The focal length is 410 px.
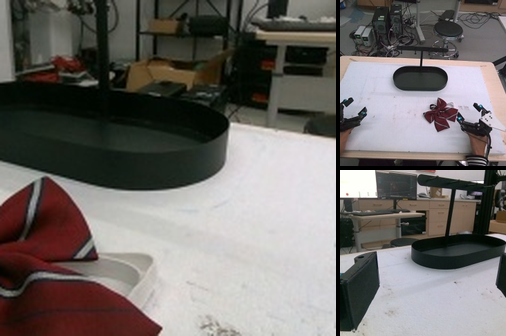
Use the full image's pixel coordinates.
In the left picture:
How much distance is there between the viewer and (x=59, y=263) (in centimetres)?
19.3

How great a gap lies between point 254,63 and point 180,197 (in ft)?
8.386

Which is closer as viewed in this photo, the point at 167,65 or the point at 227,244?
the point at 227,244

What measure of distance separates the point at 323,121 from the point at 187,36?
6.611 ft

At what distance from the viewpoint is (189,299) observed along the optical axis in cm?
19.6

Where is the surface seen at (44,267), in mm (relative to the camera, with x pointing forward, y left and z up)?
(172, 54, -43)

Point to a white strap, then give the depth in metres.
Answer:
(116,267), 0.203 metres

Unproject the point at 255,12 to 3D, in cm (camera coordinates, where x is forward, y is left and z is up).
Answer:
(294.5, -59.7, 108.5)

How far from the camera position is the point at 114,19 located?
336.6 cm

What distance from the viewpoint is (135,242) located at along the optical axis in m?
0.236

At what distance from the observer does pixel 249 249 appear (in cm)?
23.8

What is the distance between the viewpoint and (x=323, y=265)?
0.229 m

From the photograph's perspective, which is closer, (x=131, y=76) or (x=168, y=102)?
(x=168, y=102)

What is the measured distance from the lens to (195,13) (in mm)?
3207

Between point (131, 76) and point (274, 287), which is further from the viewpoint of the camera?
point (131, 76)

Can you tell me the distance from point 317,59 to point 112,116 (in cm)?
220.8

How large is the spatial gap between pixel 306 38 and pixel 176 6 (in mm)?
2128

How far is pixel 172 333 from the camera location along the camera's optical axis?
0.176 m
